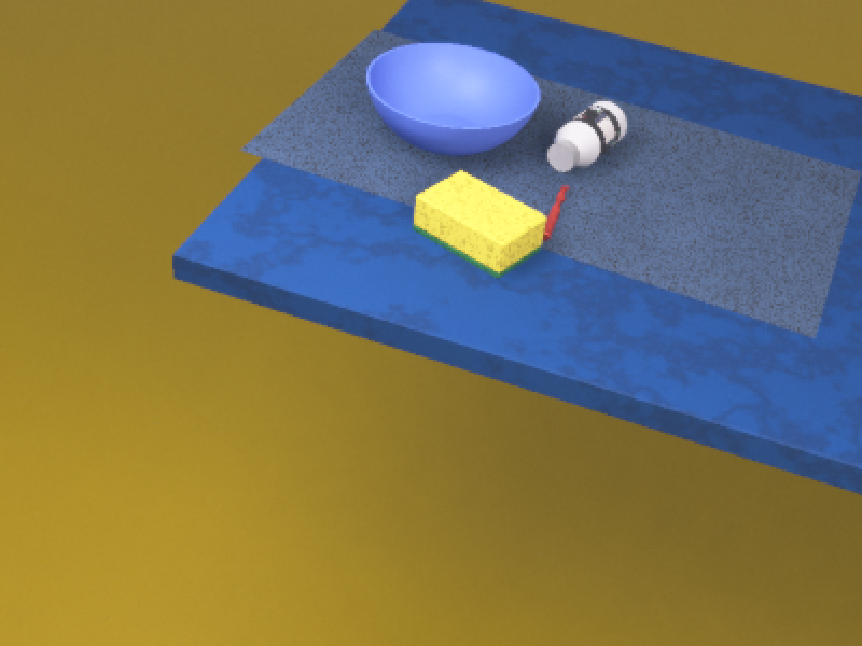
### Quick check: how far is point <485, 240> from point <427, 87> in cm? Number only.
30

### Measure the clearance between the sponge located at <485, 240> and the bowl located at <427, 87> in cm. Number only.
5

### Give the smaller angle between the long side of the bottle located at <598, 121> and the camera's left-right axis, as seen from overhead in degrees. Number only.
56

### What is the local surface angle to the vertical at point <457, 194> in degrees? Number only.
90

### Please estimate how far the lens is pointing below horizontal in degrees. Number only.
39

